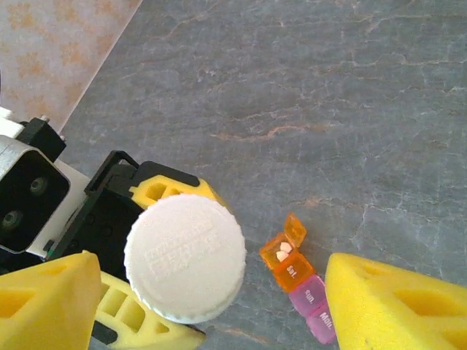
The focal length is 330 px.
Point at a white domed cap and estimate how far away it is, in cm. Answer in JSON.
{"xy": [185, 250], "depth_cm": 11.0}
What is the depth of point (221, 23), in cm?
59.8
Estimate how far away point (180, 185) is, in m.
0.182
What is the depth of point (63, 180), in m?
0.163
